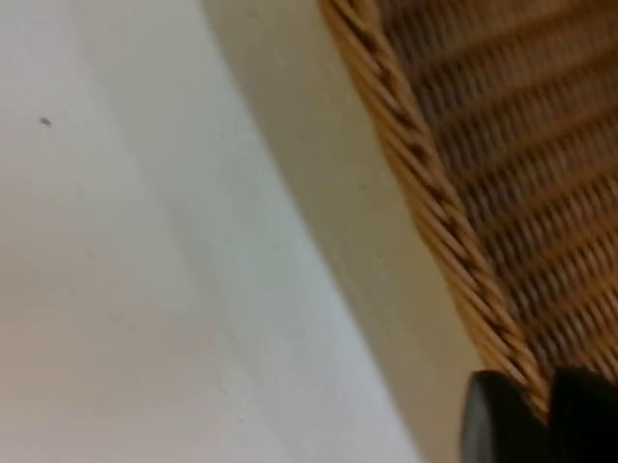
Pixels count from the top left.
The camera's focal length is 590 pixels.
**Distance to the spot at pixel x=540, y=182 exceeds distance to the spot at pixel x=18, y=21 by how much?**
The range offset of the spot at pixel x=540, y=182 beyond the spot at pixel x=18, y=21 is 4.1 cm.

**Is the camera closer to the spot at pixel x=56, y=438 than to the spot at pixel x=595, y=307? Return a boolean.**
true

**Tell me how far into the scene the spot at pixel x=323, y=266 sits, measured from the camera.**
From the viewpoint of this photo, the spot at pixel x=323, y=266 is 25.3 cm away.

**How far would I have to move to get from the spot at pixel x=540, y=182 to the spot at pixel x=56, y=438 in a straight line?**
The Euclidean distance from the spot at pixel x=540, y=182 to the spot at pixel x=56, y=438 measures 23.0 cm.

